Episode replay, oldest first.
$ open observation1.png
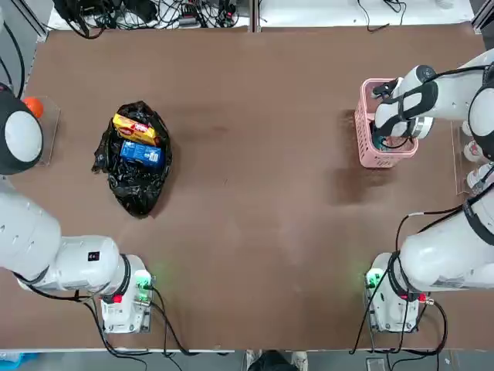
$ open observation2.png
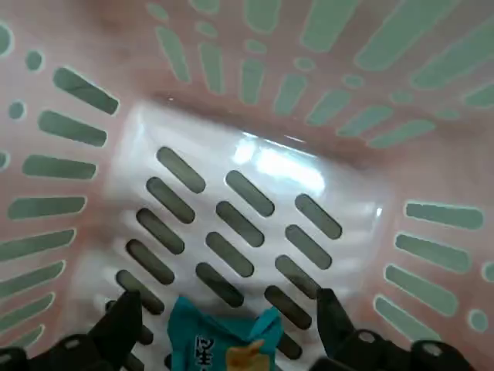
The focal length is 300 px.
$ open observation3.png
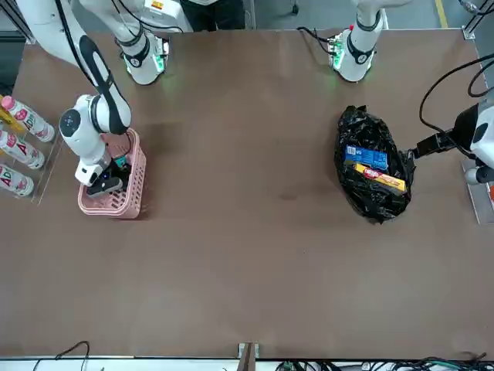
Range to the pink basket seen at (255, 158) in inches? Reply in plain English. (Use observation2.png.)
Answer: Its depth is about 6.7 inches.
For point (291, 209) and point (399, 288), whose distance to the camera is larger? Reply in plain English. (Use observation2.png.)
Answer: Point (291, 209) lies farther out.
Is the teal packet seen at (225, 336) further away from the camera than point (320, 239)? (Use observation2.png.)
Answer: no
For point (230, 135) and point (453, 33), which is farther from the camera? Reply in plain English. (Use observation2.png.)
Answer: point (230, 135)
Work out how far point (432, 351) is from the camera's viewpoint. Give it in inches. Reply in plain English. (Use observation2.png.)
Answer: Close to 3.4 inches.
